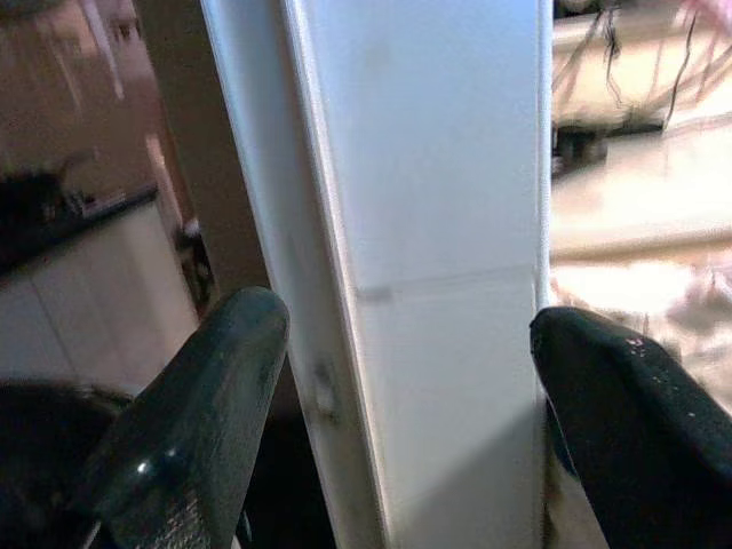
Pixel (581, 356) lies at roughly 3 inches from the camera.
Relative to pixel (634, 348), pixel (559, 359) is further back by 1 inch.
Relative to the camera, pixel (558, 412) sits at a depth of 4 inches.
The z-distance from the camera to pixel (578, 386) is 3 inches.
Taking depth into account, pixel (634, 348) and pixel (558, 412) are 1 inch apart.
